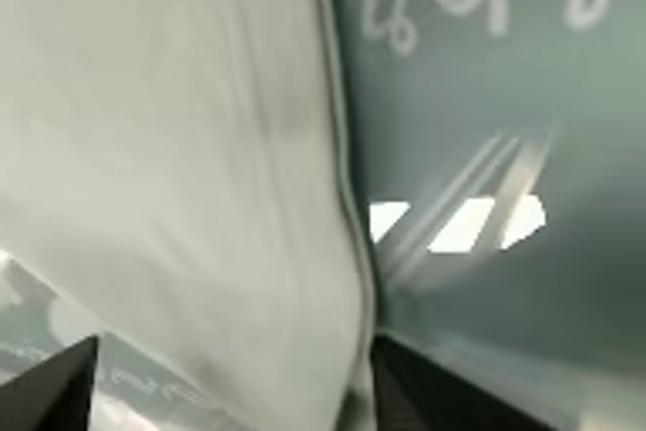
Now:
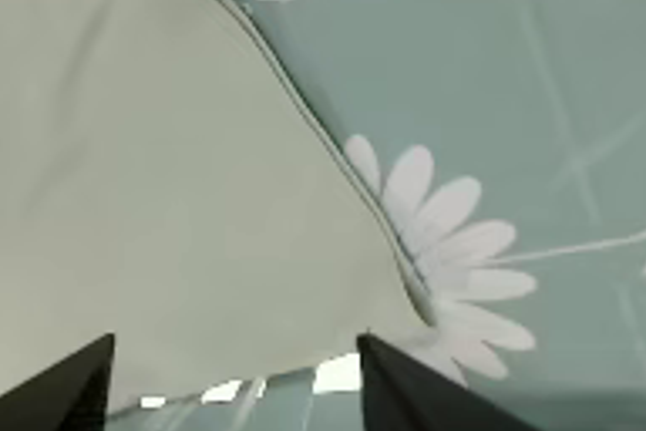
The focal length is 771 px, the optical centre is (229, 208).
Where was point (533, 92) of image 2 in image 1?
out of view
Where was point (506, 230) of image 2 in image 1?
out of view
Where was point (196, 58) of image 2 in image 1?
out of view
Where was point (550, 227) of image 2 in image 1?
out of view
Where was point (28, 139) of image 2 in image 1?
out of view
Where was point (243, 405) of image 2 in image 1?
out of view
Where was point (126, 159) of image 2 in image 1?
out of view
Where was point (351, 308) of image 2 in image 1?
out of view
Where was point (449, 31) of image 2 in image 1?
out of view
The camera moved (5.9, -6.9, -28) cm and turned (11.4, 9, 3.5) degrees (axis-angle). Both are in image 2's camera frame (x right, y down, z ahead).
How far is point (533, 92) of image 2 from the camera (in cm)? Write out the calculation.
Same point in image 1: out of view, so can't triangulate
Depth: about 23.6 cm
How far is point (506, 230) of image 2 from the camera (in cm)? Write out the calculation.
Same point in image 1: out of view, so can't triangulate
Depth: about 26.2 cm
